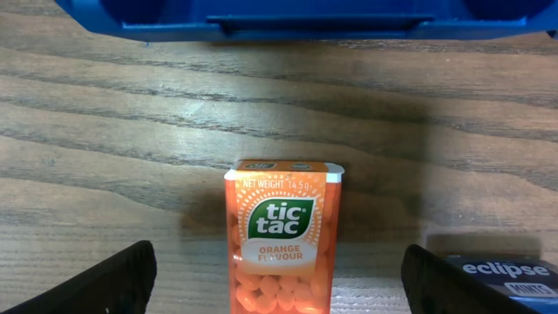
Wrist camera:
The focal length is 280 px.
Operator: Depth of the orange mint box @ x=283, y=193 from the viewer?
Robot: 9.1 centimetres
Operator: Before grasping the orange mint box @ x=283, y=193, what lateral and vertical alignment move is needed?
Robot: right: 0.3 centimetres, up: 2.4 centimetres
Operator: Before grasping the blue tray @ x=477, y=14, what lateral and vertical alignment move is needed?
Robot: right: 6.0 centimetres, up: 7.6 centimetres
Operator: What distance along the pointing axis separates the jaws from the blue tray @ x=477, y=14?
Robot: 2.9 centimetres
